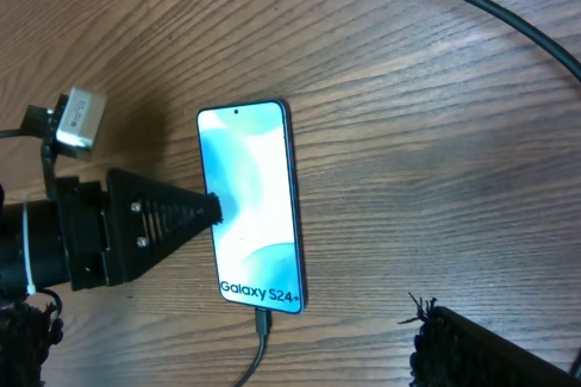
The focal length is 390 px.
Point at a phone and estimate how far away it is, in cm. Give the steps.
Location: (244, 131)
Opposite edges: (241, 105), (267, 308)
Apparent size = sqrt((267 - 241)**2 + (308 - 105)**2) = 205 px
Physical size ~ 15.6 cm
Depth = focal length * physical size / apparent size = 390 * 15.6 / 205 = 29.7 cm
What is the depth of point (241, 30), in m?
0.272
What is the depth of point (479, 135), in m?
0.212
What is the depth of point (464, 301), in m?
0.234
